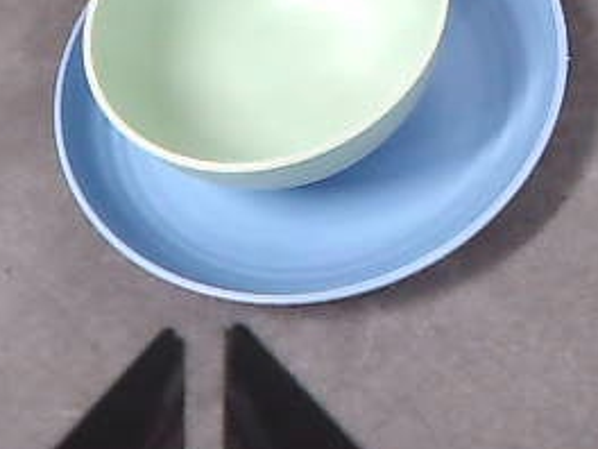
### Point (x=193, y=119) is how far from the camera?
39cm

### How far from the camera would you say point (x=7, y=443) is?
38cm

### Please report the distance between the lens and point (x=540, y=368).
35cm

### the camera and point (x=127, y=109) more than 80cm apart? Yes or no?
no

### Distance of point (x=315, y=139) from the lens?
39cm

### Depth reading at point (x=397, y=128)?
39cm

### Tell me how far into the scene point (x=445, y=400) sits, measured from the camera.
35cm

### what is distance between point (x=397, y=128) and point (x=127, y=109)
10cm

